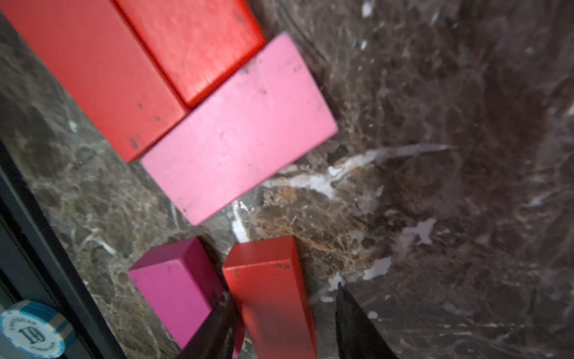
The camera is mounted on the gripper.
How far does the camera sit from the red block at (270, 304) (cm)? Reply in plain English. The camera is separated from the red block at (270, 304) by 8.6 centimeters.
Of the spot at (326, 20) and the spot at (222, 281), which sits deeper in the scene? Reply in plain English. When the spot at (326, 20) and the spot at (222, 281) are compared by camera distance, the farther is the spot at (222, 281).
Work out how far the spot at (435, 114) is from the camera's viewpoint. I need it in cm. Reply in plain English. In this image, the depth of the spot at (435, 114) is roughly 6.8 centimeters.
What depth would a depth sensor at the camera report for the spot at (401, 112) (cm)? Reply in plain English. The spot at (401, 112) is at a depth of 6.9 centimeters.
